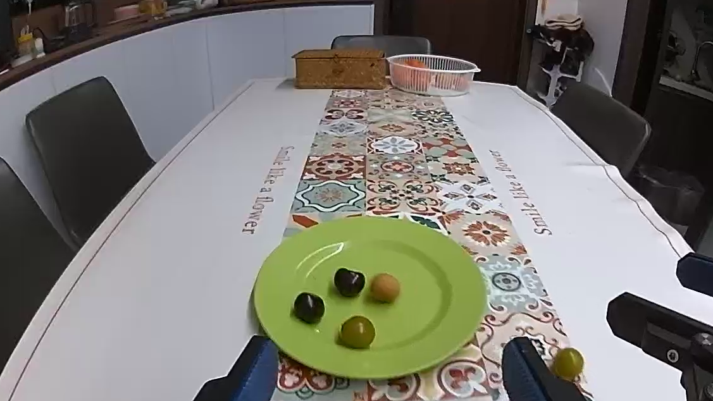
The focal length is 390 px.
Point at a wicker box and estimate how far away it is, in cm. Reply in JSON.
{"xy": [339, 67], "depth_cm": 99.2}
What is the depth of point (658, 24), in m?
1.376
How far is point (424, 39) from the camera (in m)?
1.275
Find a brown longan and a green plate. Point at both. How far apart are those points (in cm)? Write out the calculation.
Brown longan: at (385, 288), depth ≈ 35.4 cm
Green plate: at (445, 312), depth ≈ 35.1 cm
Difference in the image plane ≈ 5.9 cm
Depth difference = 35.4 − 35.1 = 0.3 cm
Straight-line distance = √(difference in the image plane² + depth difference²) = √(5.9² + 0.3²) = 5.9 cm
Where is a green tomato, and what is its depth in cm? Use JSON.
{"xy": [357, 332], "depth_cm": 30.9}
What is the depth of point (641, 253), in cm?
45.3
